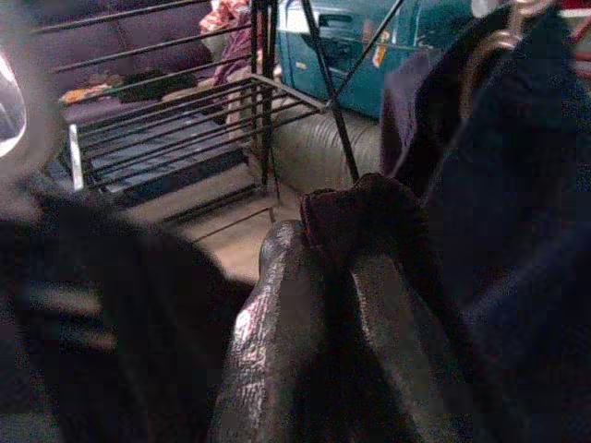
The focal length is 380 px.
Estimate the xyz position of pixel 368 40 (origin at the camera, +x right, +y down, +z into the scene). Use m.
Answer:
(0.142, -0.378, 0.763)

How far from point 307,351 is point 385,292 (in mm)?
17

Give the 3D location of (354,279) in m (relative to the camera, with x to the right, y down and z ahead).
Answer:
(0.010, 0.010, 0.068)

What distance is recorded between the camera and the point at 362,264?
0.071 meters

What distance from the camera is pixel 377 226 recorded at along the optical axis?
0.267ft

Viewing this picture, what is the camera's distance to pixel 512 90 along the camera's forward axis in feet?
0.608

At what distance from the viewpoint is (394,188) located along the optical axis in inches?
3.30

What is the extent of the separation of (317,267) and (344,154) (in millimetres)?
730

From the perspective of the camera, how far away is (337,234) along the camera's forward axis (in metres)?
0.076

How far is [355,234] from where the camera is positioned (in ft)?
0.255

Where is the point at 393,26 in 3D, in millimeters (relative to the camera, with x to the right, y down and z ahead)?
(179, -376, 704)

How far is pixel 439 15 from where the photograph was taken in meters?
0.667

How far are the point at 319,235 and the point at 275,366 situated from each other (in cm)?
2.8

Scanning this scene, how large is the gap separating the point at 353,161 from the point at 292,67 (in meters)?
0.398

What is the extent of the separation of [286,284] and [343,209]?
0.023m

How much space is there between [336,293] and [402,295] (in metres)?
0.013

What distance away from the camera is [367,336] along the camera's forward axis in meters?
0.058

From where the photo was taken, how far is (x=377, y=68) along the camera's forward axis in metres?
0.769
